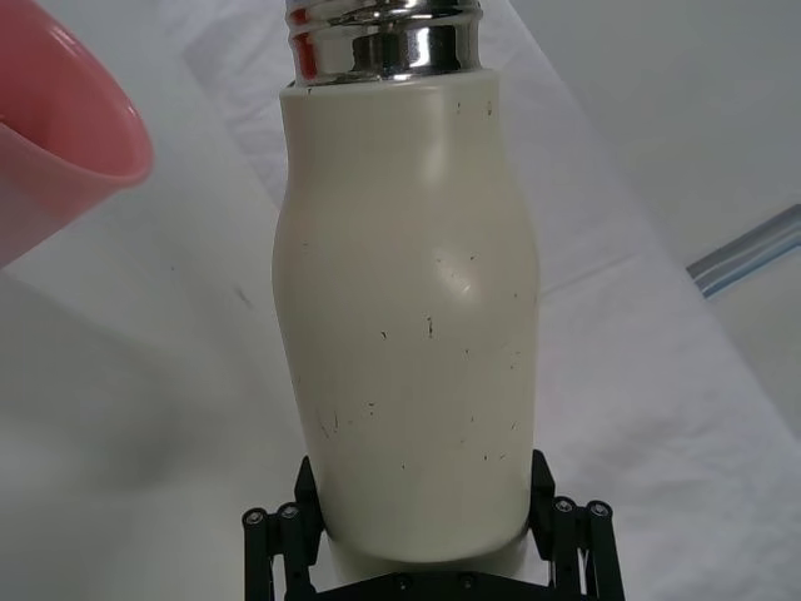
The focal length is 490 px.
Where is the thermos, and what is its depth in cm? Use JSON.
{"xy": [406, 301], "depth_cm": 10.4}
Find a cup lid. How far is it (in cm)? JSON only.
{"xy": [55, 139], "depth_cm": 15.1}
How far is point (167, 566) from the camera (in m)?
0.172
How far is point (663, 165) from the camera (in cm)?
66.0
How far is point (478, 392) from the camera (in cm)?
11.8
